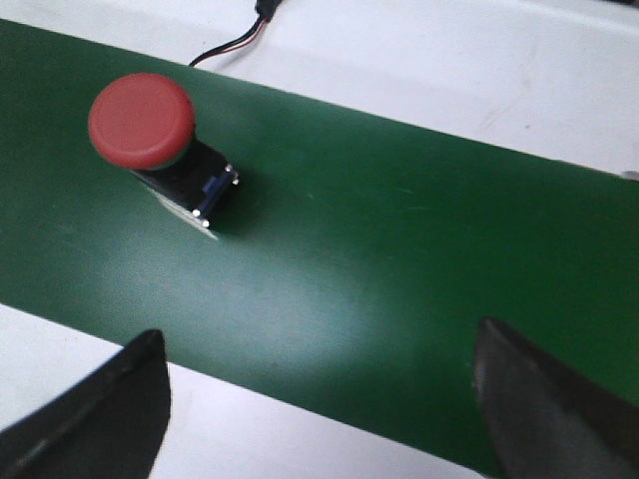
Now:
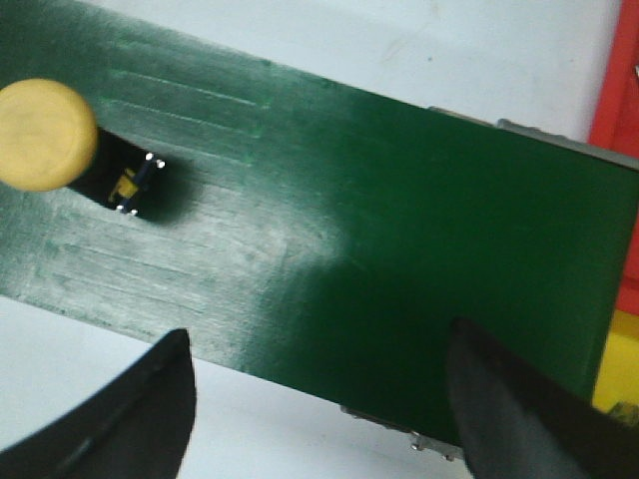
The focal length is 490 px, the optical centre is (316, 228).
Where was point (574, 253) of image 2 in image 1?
out of view
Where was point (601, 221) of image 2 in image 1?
out of view
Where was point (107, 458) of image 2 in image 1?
on the gripper
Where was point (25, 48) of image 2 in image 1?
hidden
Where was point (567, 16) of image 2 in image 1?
out of view
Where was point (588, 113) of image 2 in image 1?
out of view
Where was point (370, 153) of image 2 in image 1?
[500, 203]
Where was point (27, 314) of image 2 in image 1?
hidden
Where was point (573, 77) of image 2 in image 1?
out of view
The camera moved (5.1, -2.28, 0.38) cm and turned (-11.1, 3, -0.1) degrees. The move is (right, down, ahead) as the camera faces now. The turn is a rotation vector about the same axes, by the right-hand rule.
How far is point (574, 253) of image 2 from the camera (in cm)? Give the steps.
In image 1: out of view, so can't triangulate
Estimated depth ≈ 23.2 cm
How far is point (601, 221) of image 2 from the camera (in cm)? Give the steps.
In image 1: out of view, so can't triangulate
Estimated depth ≈ 23.4 cm
